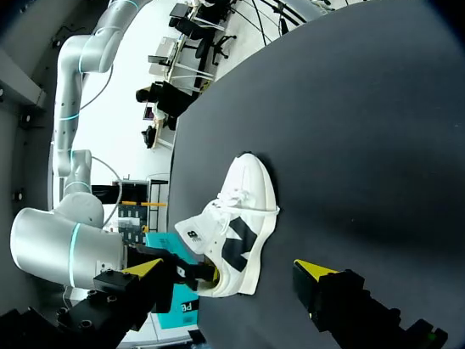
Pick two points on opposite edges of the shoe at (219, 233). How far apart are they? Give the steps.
True span ≈ 15.4 cm
Endpoints: (187, 245), (278, 213)
Apparent span = √((278 − 187)² + (245 − 213)²) = 96 px
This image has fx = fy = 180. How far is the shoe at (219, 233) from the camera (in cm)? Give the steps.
Distance = focal length × true span ÷ apparent span = 180 × 15.4 ÷ 96 = 28.9 cm
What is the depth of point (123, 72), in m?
2.404
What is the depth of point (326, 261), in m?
0.211
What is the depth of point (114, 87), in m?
2.404
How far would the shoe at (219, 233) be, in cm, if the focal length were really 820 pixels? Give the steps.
Distance = focal length × true span ÷ apparent span = 820 × 15.4 ÷ 96 = 131.5 cm
